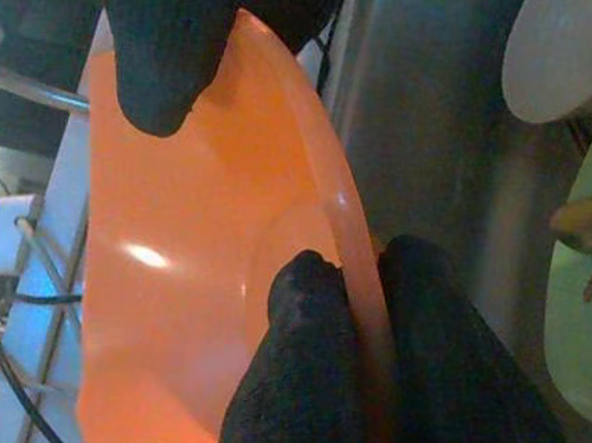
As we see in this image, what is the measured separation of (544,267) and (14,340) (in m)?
0.444

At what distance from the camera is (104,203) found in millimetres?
226

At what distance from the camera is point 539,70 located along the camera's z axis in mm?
445

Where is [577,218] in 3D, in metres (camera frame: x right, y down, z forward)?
(0.196, -0.002, 0.385)

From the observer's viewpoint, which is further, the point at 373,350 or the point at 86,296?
the point at 86,296

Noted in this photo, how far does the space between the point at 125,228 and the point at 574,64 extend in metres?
0.356

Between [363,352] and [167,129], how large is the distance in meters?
0.090

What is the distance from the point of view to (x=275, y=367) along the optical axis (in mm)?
67

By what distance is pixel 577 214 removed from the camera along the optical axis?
1.267ft

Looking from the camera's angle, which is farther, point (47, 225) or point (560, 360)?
point (47, 225)

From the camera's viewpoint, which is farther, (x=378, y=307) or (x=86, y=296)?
(x=86, y=296)

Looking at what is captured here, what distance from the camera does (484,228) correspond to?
1.596 ft

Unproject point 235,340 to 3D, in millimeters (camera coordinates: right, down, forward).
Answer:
(-23, 45, 211)

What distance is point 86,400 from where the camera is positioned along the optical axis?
234 mm

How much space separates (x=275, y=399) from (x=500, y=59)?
52.2cm

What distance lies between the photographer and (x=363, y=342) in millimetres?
76

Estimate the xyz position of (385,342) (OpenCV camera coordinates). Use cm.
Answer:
(1.2, 1.6, 7.5)

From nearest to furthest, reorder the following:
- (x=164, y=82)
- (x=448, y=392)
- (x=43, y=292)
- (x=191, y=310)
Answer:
(x=448, y=392)
(x=164, y=82)
(x=191, y=310)
(x=43, y=292)

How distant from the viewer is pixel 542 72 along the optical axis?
441 millimetres

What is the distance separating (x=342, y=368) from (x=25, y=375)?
490mm

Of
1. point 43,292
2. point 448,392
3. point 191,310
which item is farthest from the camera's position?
point 43,292

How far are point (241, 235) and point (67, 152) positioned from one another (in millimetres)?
371

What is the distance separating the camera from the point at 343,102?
0.516 metres
